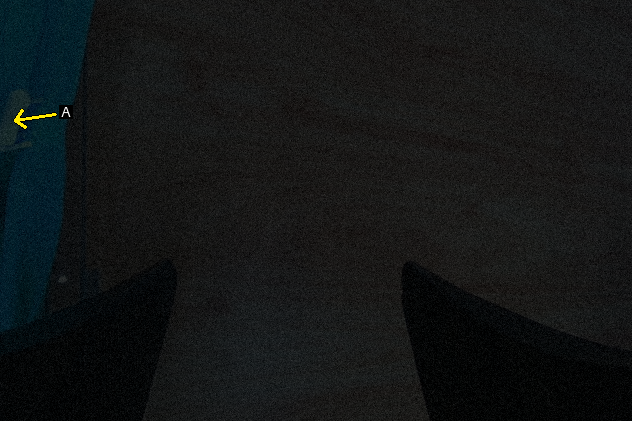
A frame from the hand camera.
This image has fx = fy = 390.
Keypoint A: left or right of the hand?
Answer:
left
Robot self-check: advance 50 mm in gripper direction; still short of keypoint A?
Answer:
yep
